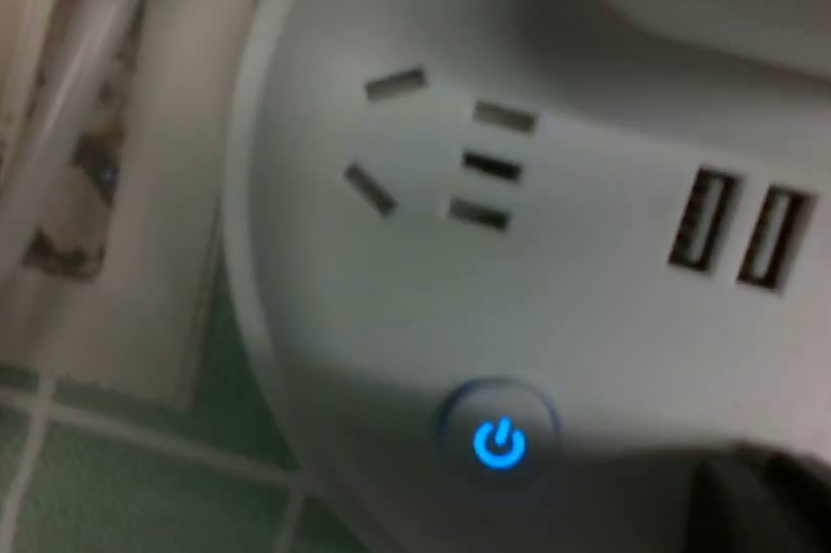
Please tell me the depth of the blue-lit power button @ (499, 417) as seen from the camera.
About 143 millimeters from the camera.
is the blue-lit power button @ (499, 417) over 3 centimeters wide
no
